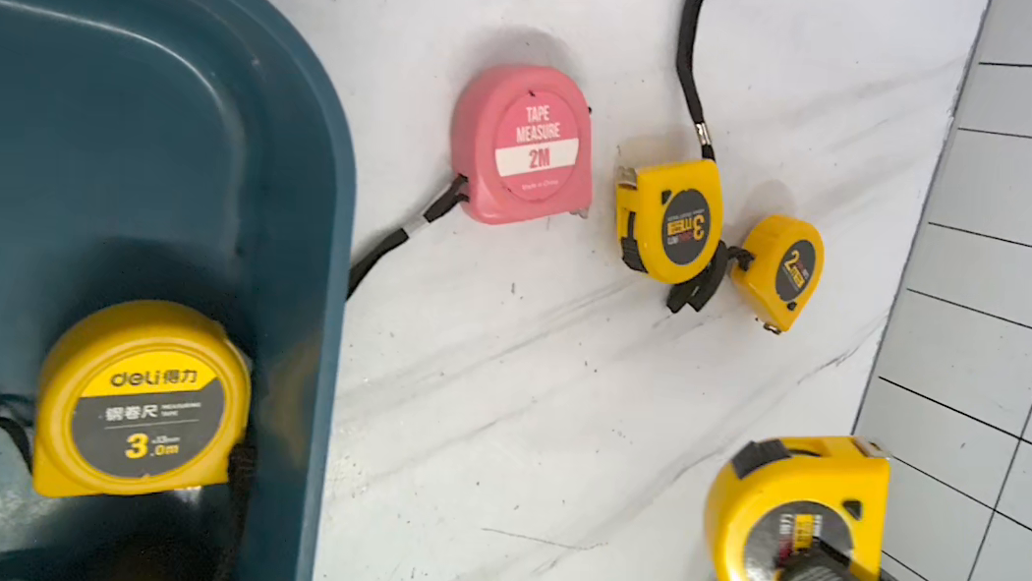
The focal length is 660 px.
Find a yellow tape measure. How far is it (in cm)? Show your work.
Location: (145, 386)
Opposite edges: (136, 302), (143, 493)
Span in pixels = sqrt((143 - 136)^2 + (493 - 302)^2) = 191 px
True span ≈ 5.5 cm
Depth = focal length * true span / span in pixels = 660 * 5.5 / 191 = 19.0 cm
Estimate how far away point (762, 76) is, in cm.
36.9
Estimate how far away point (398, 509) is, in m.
0.300
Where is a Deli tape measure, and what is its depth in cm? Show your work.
Location: (794, 493)
Opposite edges: (706, 531), (882, 531)
Span in pixels = 882 - 706 = 176 px
True span ≈ 5.6 cm
Depth = focal length * true span / span in pixels = 660 * 5.6 / 176 = 21.0 cm
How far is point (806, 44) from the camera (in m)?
0.384
